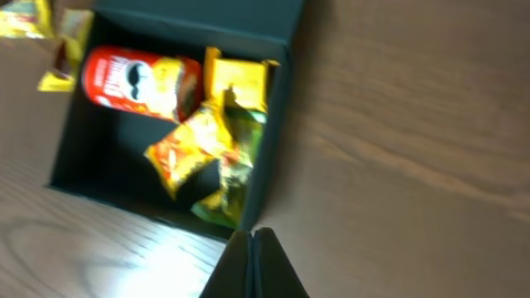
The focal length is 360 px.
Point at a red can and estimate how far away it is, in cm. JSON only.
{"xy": [144, 82], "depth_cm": 34.3}
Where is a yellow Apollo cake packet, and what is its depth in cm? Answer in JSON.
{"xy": [16, 20], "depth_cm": 42.6}
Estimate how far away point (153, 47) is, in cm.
40.9
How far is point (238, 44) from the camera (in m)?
0.35
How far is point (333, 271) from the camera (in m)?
0.37
